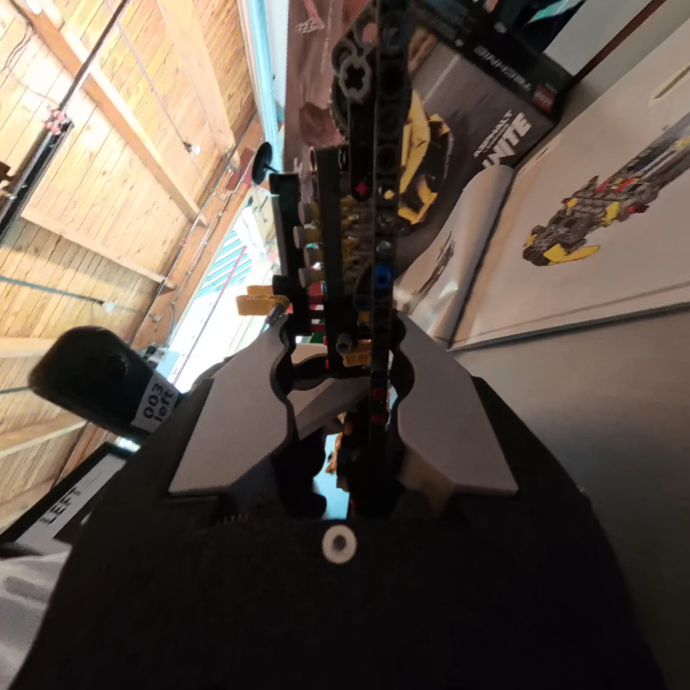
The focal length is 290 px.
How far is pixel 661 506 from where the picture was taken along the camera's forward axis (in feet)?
0.283

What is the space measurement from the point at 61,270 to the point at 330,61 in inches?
167.23

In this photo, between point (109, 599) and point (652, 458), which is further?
point (652, 458)

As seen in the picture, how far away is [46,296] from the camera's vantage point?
3.132m

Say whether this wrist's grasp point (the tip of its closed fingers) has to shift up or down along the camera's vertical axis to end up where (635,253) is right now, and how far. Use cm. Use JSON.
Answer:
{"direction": "up", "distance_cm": 2.5}

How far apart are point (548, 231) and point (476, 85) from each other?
166 mm

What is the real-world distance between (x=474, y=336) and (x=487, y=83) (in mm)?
224

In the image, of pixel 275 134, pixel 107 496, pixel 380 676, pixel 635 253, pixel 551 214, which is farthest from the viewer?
pixel 275 134

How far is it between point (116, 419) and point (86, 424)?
5.978 meters

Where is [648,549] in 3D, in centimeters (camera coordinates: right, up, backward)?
(8.9, -6.0, -8.5)

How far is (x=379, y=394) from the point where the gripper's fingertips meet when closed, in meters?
0.049

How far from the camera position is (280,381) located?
10.0 cm

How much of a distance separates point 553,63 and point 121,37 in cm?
412.4

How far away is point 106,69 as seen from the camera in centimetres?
263.5

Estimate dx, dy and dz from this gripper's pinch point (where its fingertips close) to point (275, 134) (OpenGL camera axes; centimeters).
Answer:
(-111.4, 338.2, -451.4)

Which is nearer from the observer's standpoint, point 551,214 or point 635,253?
point 635,253

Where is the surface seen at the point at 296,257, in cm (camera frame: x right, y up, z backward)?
(-2.1, 3.7, -12.3)

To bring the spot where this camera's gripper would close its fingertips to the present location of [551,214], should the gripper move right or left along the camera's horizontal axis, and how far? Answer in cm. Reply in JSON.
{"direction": "right", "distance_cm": 14.2}

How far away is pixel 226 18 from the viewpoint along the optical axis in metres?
3.754

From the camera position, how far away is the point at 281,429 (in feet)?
0.247

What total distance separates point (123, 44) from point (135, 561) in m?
4.352

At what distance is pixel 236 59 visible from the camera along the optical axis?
14.027 feet

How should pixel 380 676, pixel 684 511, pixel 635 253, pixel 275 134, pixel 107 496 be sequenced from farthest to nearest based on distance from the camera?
pixel 275 134 → pixel 635 253 → pixel 684 511 → pixel 107 496 → pixel 380 676

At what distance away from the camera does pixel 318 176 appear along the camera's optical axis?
9.8cm

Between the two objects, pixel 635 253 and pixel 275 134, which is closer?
pixel 635 253

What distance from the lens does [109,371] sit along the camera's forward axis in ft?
0.550

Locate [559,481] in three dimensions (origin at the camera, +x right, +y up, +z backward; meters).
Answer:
(0.047, -0.030, -0.063)
